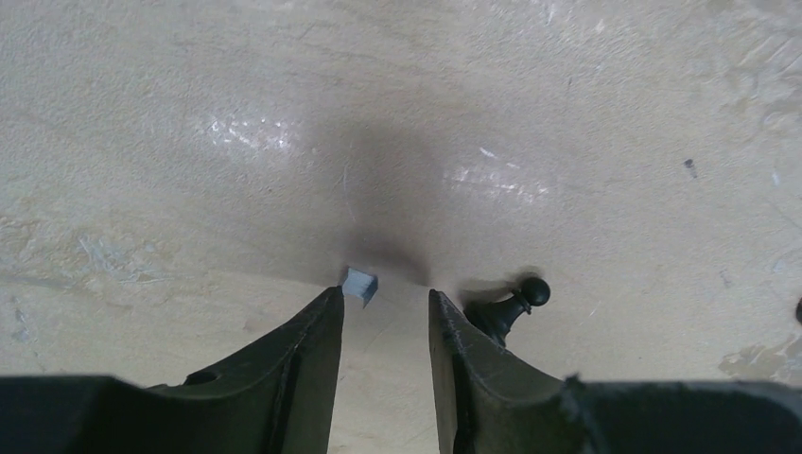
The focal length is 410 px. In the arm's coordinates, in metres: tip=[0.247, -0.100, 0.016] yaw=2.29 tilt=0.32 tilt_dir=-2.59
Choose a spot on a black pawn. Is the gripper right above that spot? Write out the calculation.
Black pawn: at (494, 316)
Going straight down, the gripper lands at: (385, 283)
Gap right in the picture ≈ 0.041 m
Gap up in the picture ≈ -0.009 m
Picture right, in the arm's axes = (cos(yaw), sin(yaw)) = (cos(2.29), sin(2.29)) = (-0.659, 0.752)
Picture up, in the arm's axes = (-sin(yaw), cos(yaw)) = (-0.752, -0.659)
Move = gap right × picture right + gap up × picture up = 0.041 × (-0.659, 0.752) + (-0.009) × (-0.752, -0.659) = (-0.020, 0.037) m
New position = tip + move = (0.247, -0.100) + (-0.020, 0.037) = (0.227, -0.063) m
Length of the move = √((-0.020)² + 0.037²) = 0.042 m
Lined up (within 0.02 m)? 0.042 ≥ 0.02, so no
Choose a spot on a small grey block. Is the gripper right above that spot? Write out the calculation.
Small grey block: at (360, 283)
Going straight down, the gripper lands at: (385, 283)
Gap right in the picture ≈ -0.009 m
Gap up in the picture ≈ 0.002 m
Picture right, in the arm's axes = (cos(yaw), sin(yaw)) = (cos(2.29), sin(2.29)) = (-0.659, 0.752)
Picture up, in the arm's axes = (-sin(yaw), cos(yaw)) = (-0.752, -0.659)
Move = gap right × picture right + gap up × picture up = -0.009 × (-0.659, 0.752) + 0.002 × (-0.752, -0.659) = (0.004, -0.008) m
New position = tip + move = (0.247, -0.100) + (0.004, -0.008) = (0.251, -0.108) m
Length of the move = √(0.004² + (-0.008)²) = 0.009 m
Lined up (within 0.02 m)? 0.009 < 0.02, so yes
